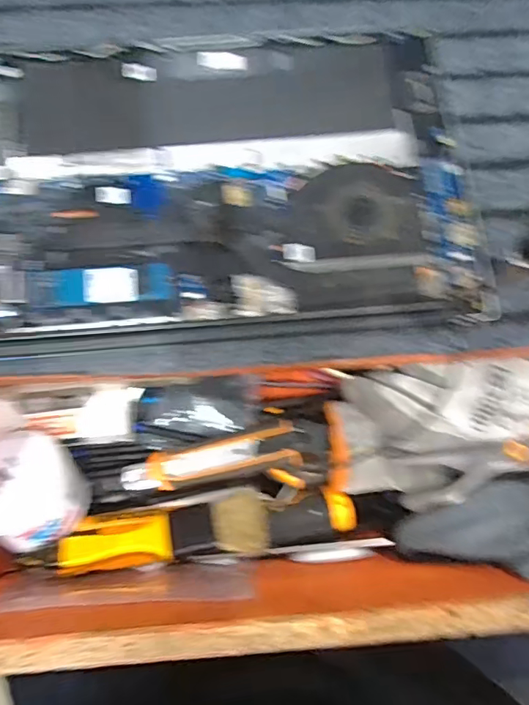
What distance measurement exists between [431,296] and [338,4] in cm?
23.8

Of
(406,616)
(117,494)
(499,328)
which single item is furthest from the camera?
(117,494)

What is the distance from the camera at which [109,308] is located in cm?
29.2

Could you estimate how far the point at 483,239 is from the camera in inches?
12.67

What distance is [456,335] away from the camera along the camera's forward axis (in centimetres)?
31.8

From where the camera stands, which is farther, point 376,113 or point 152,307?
point 376,113

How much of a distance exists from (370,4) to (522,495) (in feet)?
1.221

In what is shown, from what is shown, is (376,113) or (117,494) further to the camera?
(117,494)

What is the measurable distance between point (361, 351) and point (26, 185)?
0.235m

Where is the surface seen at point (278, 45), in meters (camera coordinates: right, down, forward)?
(0.009, -0.213, 0.346)

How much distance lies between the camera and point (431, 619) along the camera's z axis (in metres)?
0.291

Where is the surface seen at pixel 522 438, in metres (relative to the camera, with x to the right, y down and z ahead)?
(0.184, 0.062, 0.373)

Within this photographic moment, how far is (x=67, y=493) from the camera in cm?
38.3

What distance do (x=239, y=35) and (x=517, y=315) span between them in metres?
0.267

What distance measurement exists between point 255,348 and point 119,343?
0.082 m

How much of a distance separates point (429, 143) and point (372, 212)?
0.066 meters

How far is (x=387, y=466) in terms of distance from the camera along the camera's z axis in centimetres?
40.2

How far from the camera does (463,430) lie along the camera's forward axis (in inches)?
14.59

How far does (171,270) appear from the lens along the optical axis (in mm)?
301

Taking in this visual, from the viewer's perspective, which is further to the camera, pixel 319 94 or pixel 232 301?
pixel 319 94

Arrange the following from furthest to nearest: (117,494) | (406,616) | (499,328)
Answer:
1. (117,494)
2. (499,328)
3. (406,616)

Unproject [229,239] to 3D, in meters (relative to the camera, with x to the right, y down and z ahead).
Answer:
(-0.022, -0.069, 0.306)

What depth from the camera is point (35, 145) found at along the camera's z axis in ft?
1.043
